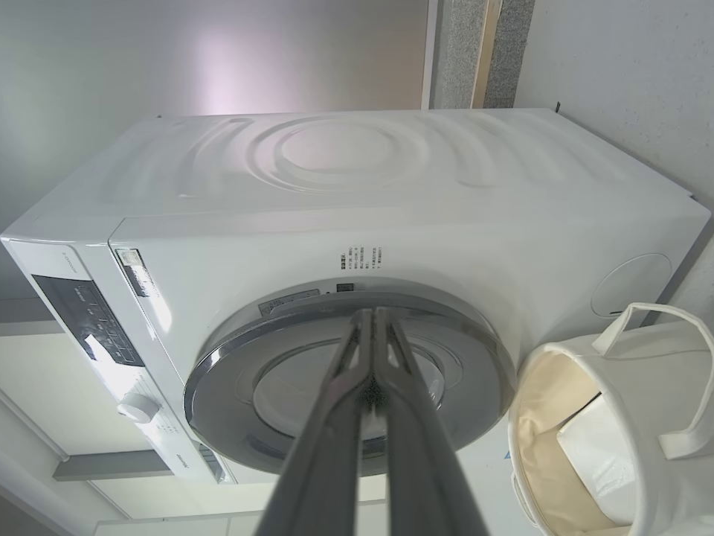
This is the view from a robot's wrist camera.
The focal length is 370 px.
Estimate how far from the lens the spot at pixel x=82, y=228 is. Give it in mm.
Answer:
418 millimetres, roughly.
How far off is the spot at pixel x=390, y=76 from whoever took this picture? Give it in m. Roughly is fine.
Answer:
1.17 metres.
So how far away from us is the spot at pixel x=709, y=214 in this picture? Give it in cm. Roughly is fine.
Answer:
I'd say 42 centimetres.
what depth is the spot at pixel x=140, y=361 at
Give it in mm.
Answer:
Somewhere near 544 millimetres.
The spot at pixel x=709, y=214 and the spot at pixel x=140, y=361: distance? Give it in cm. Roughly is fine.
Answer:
79 centimetres or so.
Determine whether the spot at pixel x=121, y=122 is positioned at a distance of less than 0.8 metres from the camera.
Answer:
no
